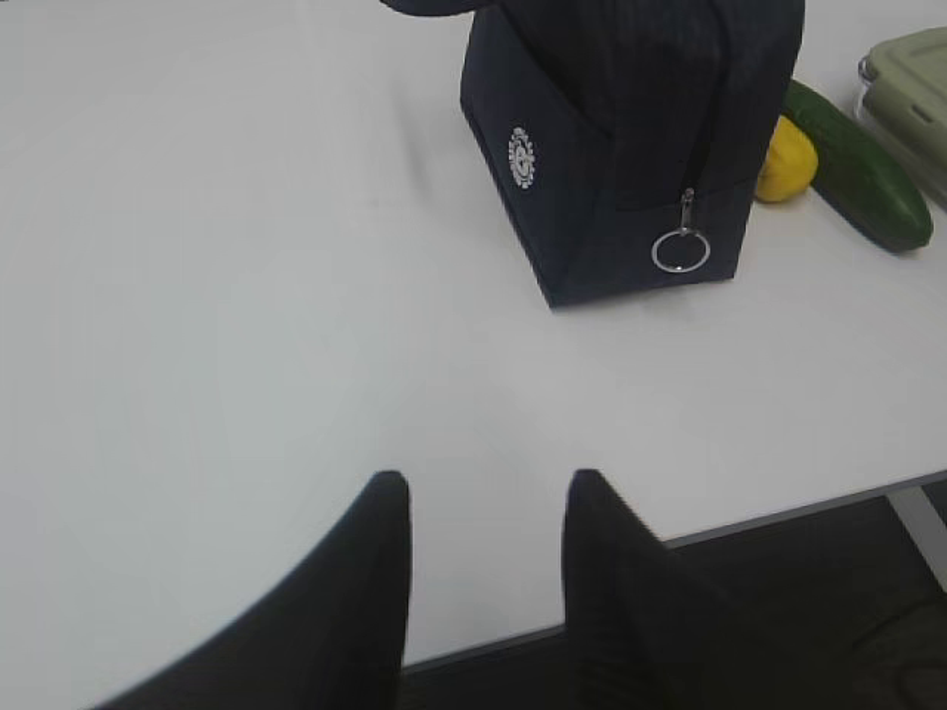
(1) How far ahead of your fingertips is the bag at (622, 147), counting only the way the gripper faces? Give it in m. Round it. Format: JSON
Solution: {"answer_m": 0.17}
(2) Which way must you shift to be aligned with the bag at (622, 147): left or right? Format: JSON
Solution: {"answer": "right"}
